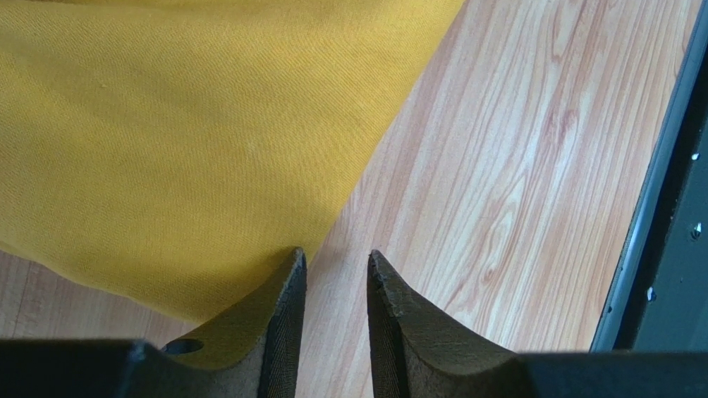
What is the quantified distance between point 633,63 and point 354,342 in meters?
0.172

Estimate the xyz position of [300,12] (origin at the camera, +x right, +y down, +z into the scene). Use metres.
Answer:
(-0.015, -0.051, 0.125)

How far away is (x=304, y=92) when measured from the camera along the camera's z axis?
130 mm

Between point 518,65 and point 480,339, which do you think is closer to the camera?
point 480,339

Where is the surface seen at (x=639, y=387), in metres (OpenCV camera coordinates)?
(0.020, 0.013, 0.032)

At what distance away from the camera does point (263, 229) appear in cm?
13.8

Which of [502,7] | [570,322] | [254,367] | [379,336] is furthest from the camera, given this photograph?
[570,322]

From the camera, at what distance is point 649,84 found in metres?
0.212

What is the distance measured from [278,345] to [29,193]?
0.078 metres

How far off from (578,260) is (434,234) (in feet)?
0.263

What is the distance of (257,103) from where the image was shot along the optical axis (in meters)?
0.126

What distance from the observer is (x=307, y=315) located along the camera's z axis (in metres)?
0.160

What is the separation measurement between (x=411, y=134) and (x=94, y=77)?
10.1cm

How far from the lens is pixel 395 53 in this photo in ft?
0.448

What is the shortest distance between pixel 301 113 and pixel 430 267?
8.2cm

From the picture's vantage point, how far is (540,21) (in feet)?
0.597

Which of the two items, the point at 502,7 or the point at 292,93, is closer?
the point at 292,93

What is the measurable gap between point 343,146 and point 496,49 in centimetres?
7.9

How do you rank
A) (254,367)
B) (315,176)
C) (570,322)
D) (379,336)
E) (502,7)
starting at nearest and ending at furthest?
(254,367) → (379,336) → (315,176) → (502,7) → (570,322)

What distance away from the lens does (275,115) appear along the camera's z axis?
129mm

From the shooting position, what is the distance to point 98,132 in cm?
11.5

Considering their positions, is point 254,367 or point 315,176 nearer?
point 254,367

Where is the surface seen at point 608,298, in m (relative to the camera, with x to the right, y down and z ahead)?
(0.122, 0.048, 0.223)
